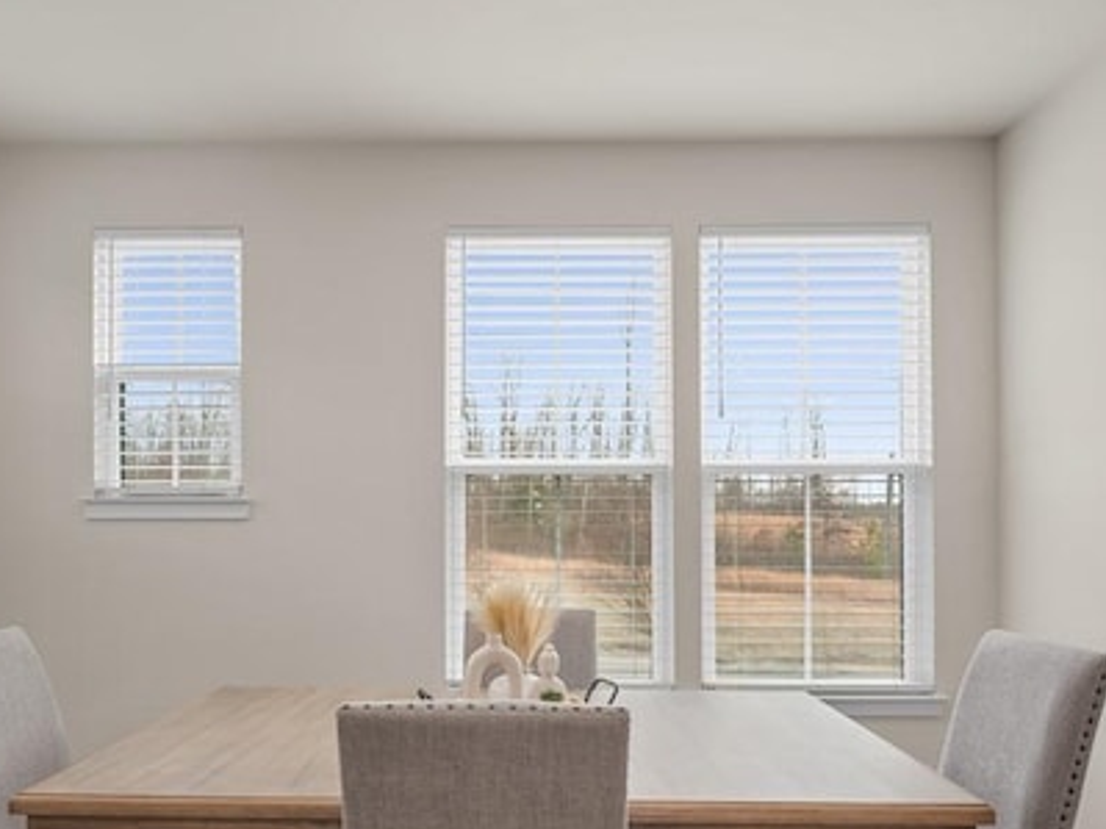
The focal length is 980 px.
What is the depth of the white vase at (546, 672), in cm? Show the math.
Edge pixels: (546, 643), (546, 702)
Actual size ~ 13.6 cm
Size in pixels = 702 - 643 = 59 px
Distance = focal length * actual size / size in pixels = 980 * 13.6 / 59 = 225.9 cm
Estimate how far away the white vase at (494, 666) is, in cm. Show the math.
Edge pixels: (463, 675), (525, 675)
Actual size ~ 14.3 cm
Size in pixels = 525 - 463 = 62 px
Distance = focal length * actual size / size in pixels = 980 * 14.3 / 62 = 226.0 cm
